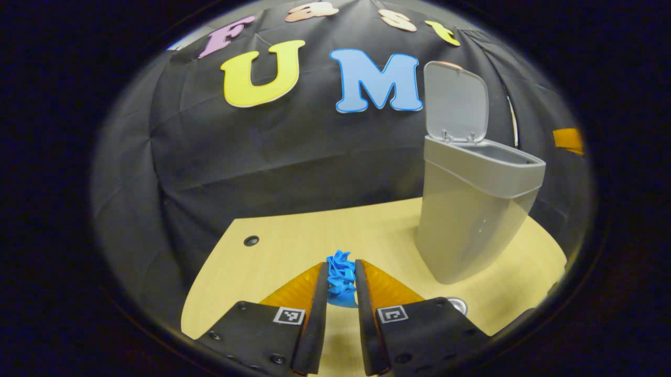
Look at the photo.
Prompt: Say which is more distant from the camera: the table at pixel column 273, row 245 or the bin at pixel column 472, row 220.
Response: the table

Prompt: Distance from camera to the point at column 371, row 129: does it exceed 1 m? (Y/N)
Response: N

